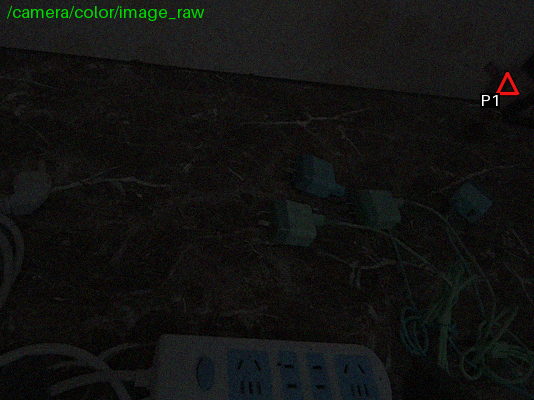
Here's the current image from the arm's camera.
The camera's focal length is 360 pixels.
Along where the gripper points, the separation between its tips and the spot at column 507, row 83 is 31cm.
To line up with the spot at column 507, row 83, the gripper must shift right.
